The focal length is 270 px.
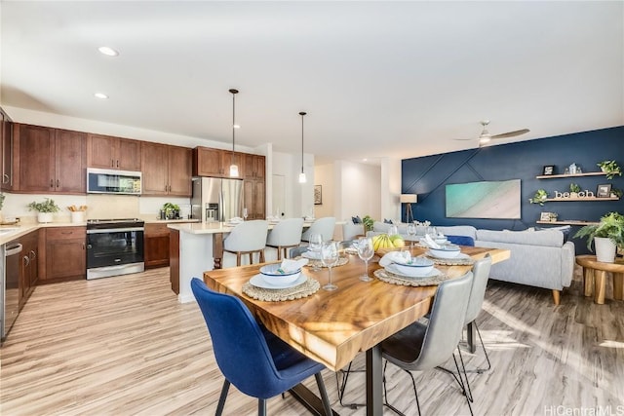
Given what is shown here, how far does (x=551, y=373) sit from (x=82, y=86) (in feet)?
16.6

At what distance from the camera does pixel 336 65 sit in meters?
2.62

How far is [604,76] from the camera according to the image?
2.88 m

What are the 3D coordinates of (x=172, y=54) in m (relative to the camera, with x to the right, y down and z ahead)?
(-1.25, -1.37, 2.40)

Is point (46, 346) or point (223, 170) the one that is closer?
point (46, 346)

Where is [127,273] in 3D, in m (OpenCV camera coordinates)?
(-2.89, 1.02, 4.21)

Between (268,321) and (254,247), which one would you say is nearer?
(268,321)

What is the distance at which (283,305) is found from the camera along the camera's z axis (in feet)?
3.35

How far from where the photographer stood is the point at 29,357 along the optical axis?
6.48 feet

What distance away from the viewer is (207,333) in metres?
2.38

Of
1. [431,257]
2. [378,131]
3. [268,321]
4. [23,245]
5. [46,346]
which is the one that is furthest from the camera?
[378,131]

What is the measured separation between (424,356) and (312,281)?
56 cm

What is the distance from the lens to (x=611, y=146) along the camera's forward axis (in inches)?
189

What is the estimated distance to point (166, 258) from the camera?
4.67m

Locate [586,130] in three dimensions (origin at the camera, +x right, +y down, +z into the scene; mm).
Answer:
(5069, -1441, 4980)

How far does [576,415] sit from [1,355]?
12.3 ft

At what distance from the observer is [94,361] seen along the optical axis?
1933 mm

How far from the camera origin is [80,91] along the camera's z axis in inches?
126

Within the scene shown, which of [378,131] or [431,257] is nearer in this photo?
[431,257]

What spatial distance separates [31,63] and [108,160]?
1.89 metres

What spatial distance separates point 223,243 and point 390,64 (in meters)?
2.57

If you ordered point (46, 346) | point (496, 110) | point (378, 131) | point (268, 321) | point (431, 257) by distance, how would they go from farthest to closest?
point (378, 131) → point (496, 110) → point (46, 346) → point (431, 257) → point (268, 321)

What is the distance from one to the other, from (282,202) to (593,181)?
623 centimetres
